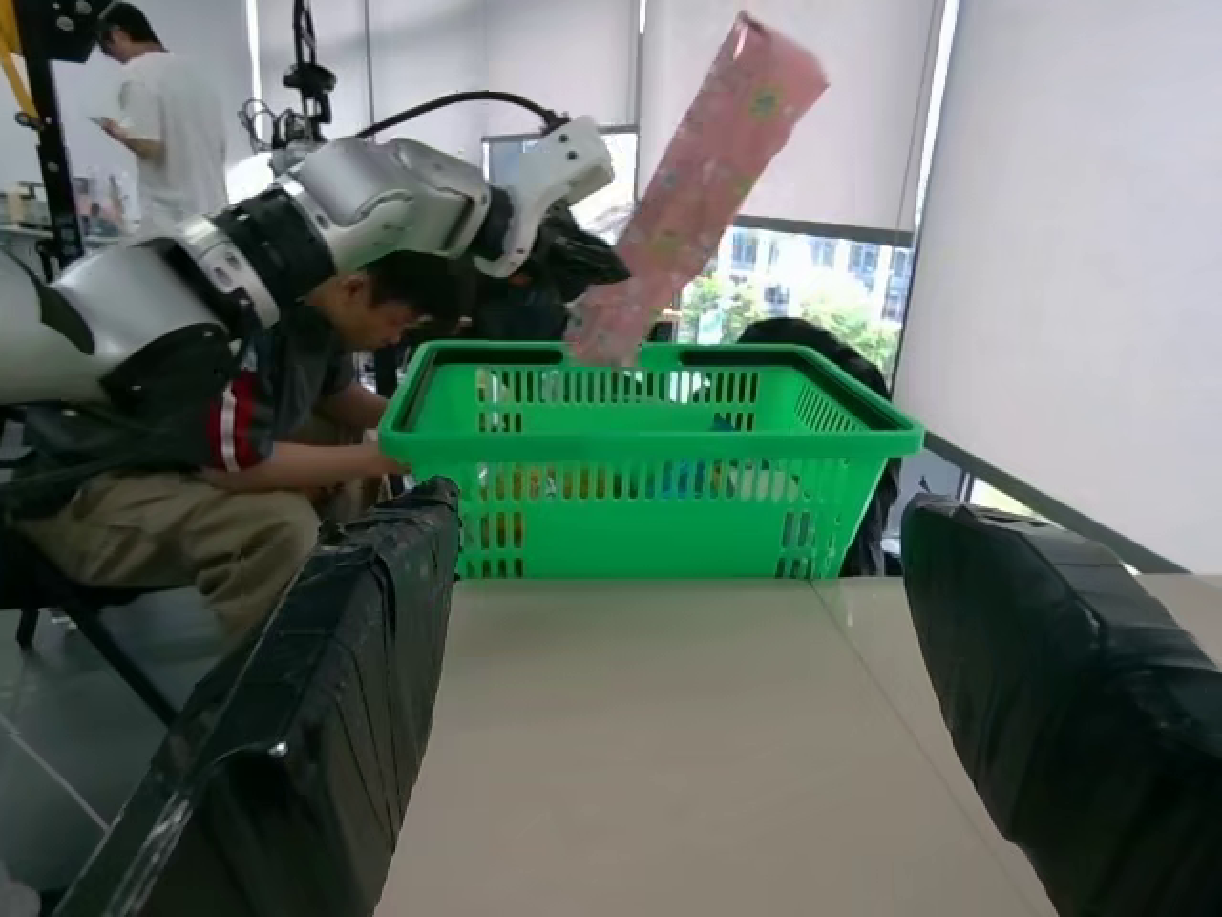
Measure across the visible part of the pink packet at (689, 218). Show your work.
Actual span ~ 25.8 cm
Opposite edges: (609, 364), (788, 40)
Apparent span = sqrt((788 - 609)**2 + (364 - 40)**2) = 370 px
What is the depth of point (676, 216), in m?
0.50
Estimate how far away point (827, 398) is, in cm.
72.4
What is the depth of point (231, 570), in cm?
100.3
